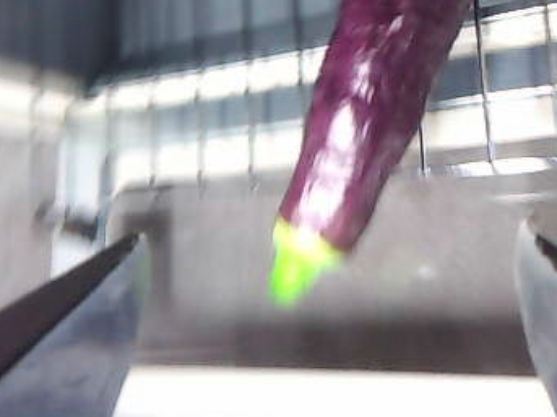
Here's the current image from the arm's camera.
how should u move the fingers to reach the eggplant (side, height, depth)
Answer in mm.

15 millimeters right, then 8 millimeters up, then 98 millimeters forward

